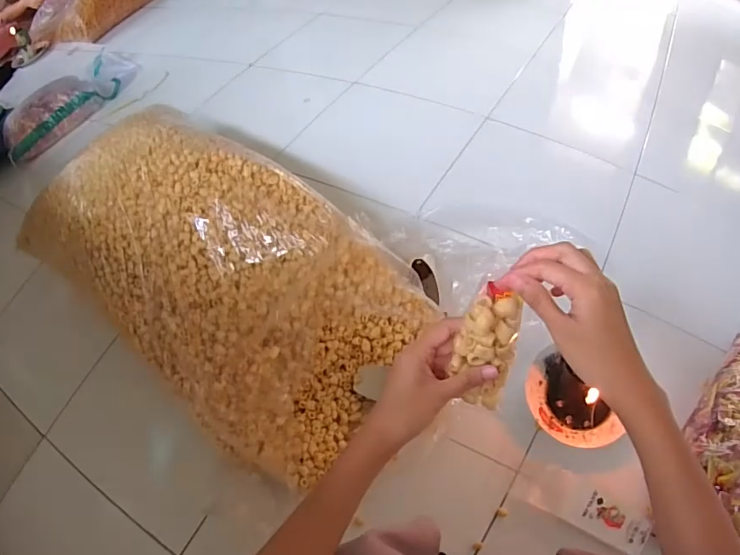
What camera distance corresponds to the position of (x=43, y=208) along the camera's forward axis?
2.935ft

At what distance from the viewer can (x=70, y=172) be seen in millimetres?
888

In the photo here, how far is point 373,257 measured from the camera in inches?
34.15

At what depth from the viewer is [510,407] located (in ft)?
2.62

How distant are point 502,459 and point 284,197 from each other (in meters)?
0.55

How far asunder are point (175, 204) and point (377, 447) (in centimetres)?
58.2

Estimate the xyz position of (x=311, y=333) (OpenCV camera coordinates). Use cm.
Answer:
(-9.3, 8.8, 82.9)

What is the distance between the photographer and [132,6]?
208.4cm

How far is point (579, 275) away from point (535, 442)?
0.52m

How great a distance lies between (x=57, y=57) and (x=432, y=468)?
242.4 centimetres

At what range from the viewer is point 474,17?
1.63 m

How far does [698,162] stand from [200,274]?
2.78 metres

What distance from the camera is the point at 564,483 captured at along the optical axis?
2.363 feet

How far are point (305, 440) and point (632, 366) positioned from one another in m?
0.56

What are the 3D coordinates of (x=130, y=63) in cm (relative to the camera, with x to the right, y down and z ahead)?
(-88.5, -82.4, 169.7)

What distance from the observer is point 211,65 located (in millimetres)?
1585

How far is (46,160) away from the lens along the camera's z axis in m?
1.48

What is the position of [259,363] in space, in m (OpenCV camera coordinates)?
(-0.170, 0.130, 0.780)
